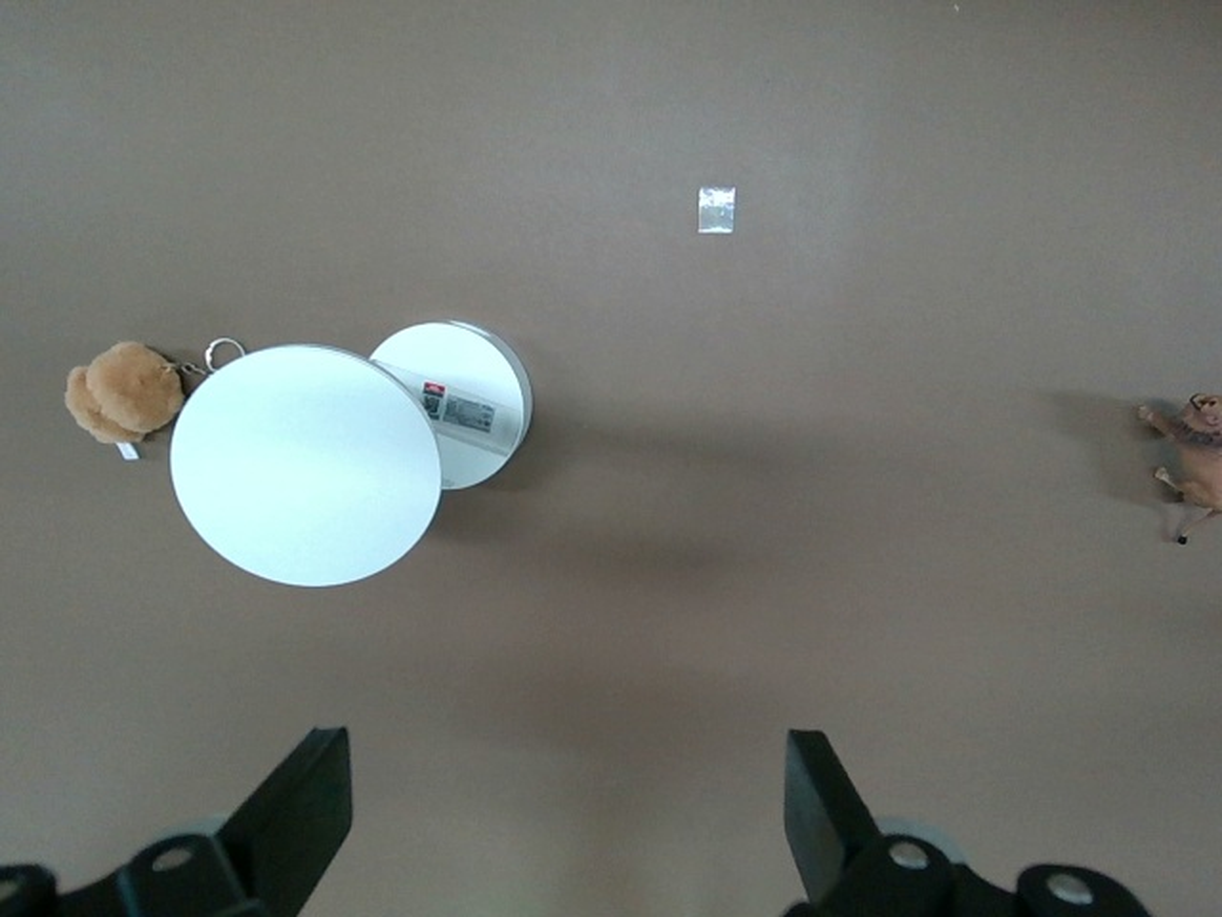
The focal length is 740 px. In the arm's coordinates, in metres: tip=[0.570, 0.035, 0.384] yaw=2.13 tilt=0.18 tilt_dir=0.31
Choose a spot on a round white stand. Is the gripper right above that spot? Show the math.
Round white stand: at (464, 373)
Where the gripper would land: (626, 410)
Error right in the image ~ -0.111 m
Error up in the image ~ 0.033 m
Image right, in the arm's axes = (cos(yaw), sin(yaw)) = (cos(2.13), sin(2.13)) = (-0.531, 0.848)
Image up, in the arm's axes = (-sin(yaw), cos(yaw)) = (-0.848, -0.531)
Move = error right * image right + error up * image up = -0.111 * (-0.531, 0.848) + 0.033 * (-0.848, -0.531) = (0.031, -0.112) m
New position = tip + move = (0.570, 0.035) + (0.031, -0.112) = (0.601, -0.077) m
Distance to move = sqrt(0.031**2 + (-0.112)**2) = 0.116 m
Lined up (within 0.02 m)? 0.116 >= 0.02, so no
